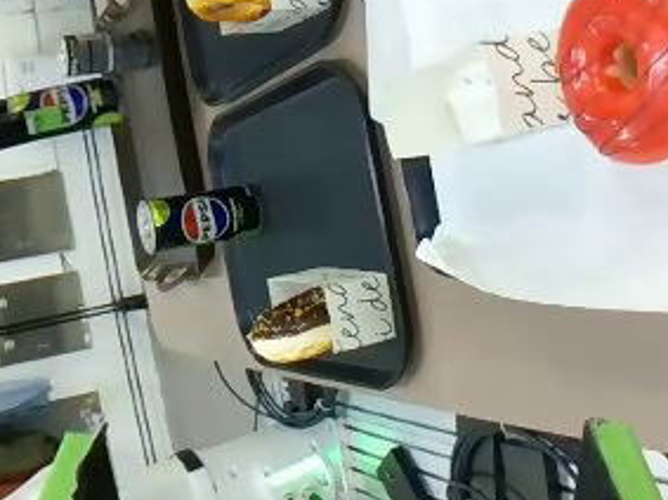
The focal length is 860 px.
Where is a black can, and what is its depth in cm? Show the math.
Location: (213, 215)
Endpoints: (137, 228), (261, 211)
Size in the image = sqrt((261 - 137)**2 + (228 - 211)**2) = 125 px
Real size ~ 12.4 cm
Depth = focal length * real size / size in the image = 860 * 12.4 / 125 = 85.3 cm
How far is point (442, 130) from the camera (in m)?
0.492
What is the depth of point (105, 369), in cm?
349.4
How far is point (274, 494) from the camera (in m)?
1.108
